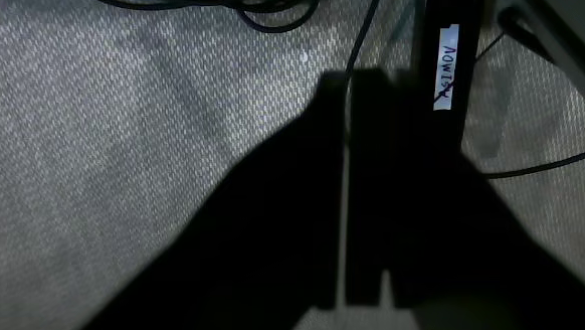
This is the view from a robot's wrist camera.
Prompt: In three-dimensional space, how far apart are the white handwritten label located at (445, 64) and the point at (38, 157), in centimetres? Just the number.
Response: 52.1

